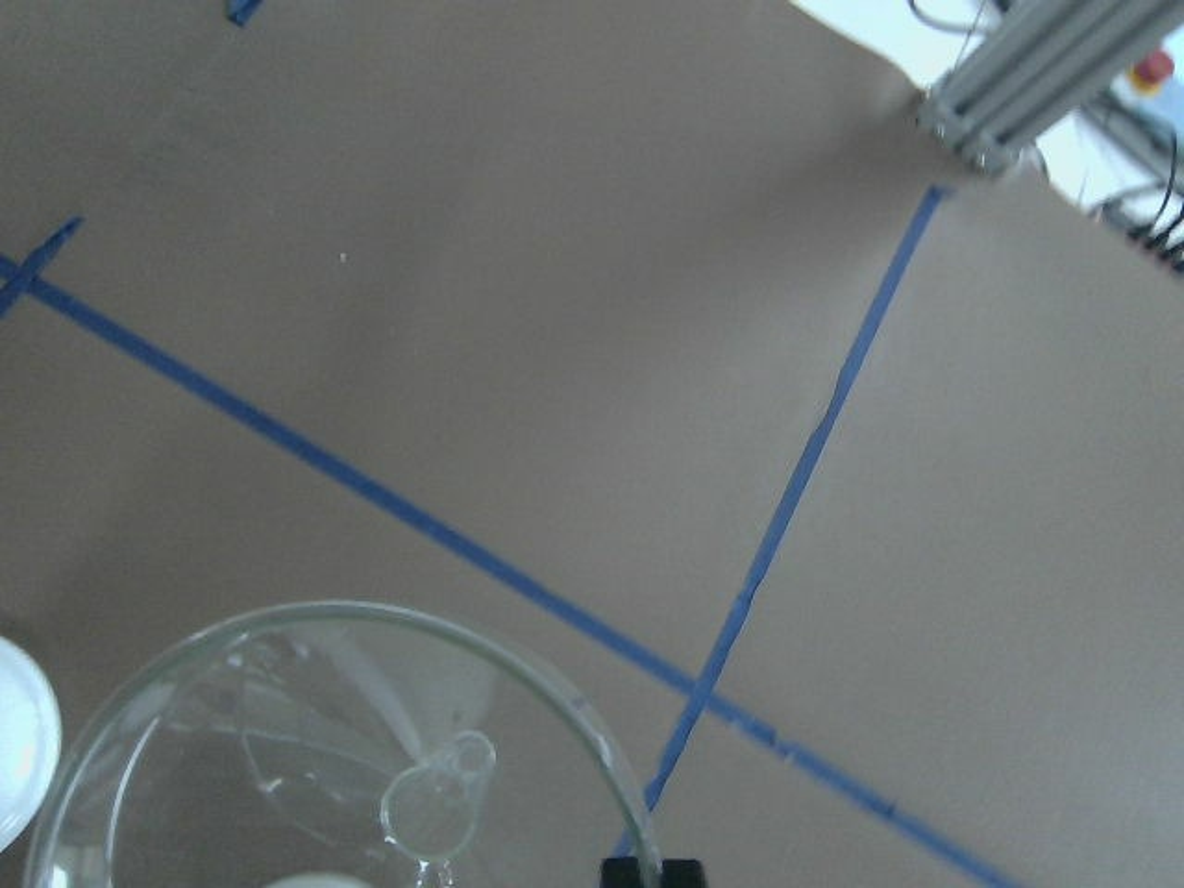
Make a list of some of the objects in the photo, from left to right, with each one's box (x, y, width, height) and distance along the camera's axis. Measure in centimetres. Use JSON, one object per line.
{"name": "blue tape", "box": [0, 216, 83, 102], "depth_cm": 41.5}
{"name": "white plate", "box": [0, 638, 61, 213], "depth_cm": 37.7}

